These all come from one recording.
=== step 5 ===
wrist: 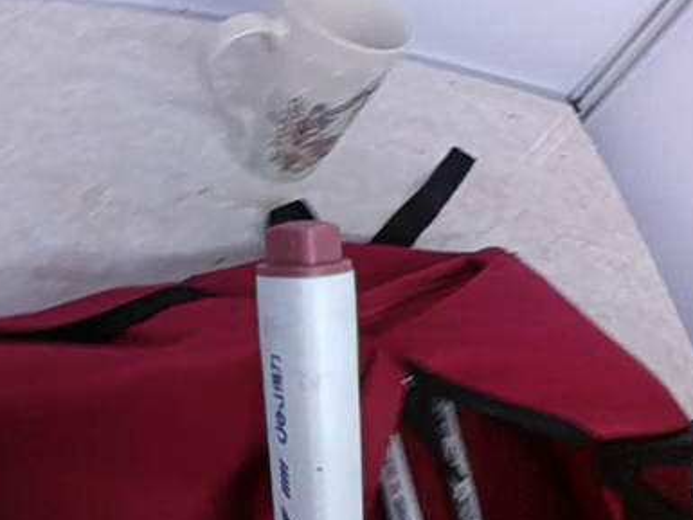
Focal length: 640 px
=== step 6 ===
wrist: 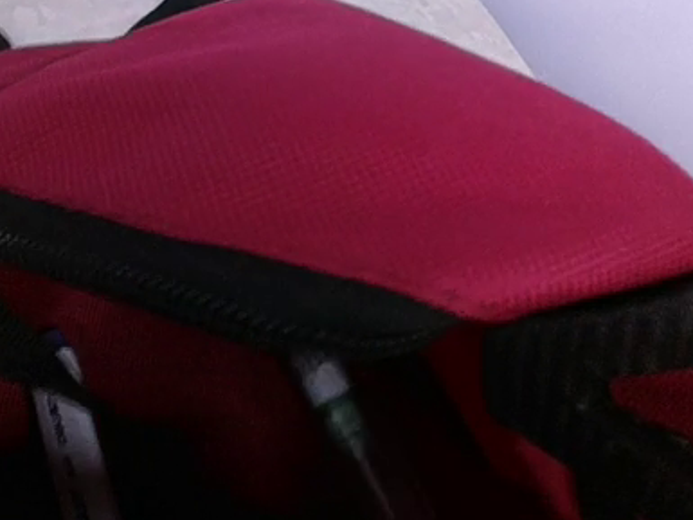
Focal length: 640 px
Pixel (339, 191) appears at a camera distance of 8cm.
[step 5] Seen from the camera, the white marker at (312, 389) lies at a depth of 8cm.
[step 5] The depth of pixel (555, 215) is 60cm.
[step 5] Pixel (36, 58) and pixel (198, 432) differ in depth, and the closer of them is pixel (198, 432).
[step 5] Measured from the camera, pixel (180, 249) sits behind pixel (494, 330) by 14cm.
